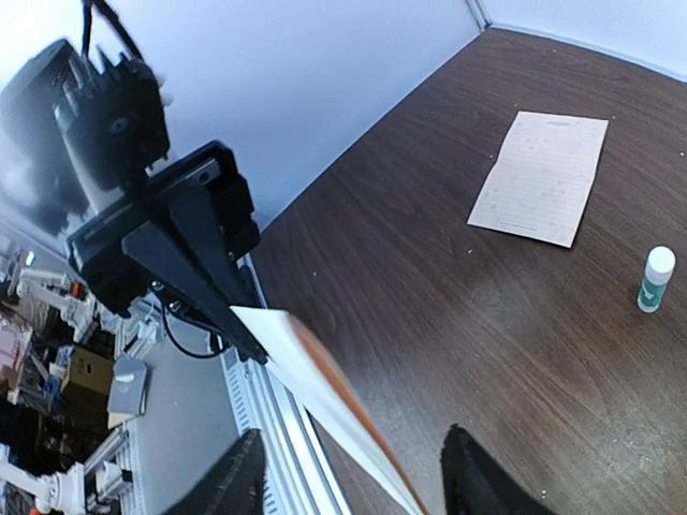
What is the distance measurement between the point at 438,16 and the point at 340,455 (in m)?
0.81

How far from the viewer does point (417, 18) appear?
0.63 meters

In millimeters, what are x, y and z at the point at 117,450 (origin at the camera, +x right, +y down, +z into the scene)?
(-549, 464, 659)

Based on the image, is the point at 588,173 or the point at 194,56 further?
the point at 194,56

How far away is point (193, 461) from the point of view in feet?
1.66

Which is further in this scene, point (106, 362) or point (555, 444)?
point (106, 362)

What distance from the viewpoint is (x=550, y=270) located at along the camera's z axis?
34.9 cm

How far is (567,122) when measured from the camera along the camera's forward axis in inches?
16.40

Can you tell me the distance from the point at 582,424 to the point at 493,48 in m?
0.65

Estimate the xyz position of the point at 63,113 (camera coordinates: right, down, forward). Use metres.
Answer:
(-0.090, -0.045, 0.084)

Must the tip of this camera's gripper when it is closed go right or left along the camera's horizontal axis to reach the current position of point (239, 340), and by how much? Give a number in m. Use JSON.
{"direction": "left", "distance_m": 0.045}

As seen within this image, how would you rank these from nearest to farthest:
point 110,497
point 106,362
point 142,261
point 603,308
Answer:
1. point 142,261
2. point 603,308
3. point 110,497
4. point 106,362

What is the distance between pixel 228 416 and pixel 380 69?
2.290 feet

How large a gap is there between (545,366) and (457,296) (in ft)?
0.43

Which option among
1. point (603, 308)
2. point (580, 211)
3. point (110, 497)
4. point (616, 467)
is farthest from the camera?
point (110, 497)

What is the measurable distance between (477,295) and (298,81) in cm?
49.8

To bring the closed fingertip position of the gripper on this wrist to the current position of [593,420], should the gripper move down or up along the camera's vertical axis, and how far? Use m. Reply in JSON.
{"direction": "down", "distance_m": 0.094}

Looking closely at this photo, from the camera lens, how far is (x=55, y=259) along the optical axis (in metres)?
0.59

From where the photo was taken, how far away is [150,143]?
0.404ft

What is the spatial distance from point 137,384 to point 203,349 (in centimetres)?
25.9

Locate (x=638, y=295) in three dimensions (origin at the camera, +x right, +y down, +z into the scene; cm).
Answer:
(28.4, 4.0, 27.7)

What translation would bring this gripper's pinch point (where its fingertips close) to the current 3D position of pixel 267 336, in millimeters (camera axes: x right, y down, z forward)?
(-31, -25, 36)

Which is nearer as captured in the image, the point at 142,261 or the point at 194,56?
the point at 142,261

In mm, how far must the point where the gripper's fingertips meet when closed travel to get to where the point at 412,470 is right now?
297

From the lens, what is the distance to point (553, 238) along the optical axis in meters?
0.36

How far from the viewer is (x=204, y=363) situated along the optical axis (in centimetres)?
61.6

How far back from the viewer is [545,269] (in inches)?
13.90
